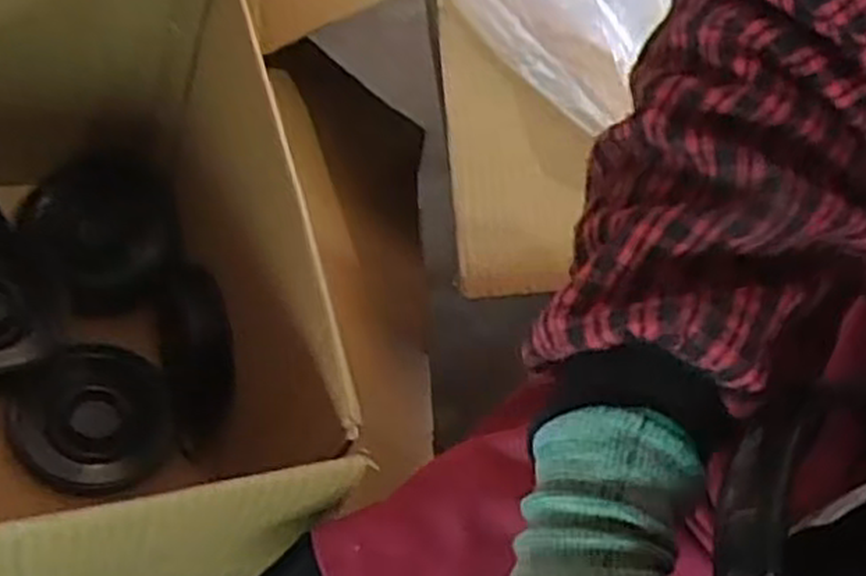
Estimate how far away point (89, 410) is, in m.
0.719
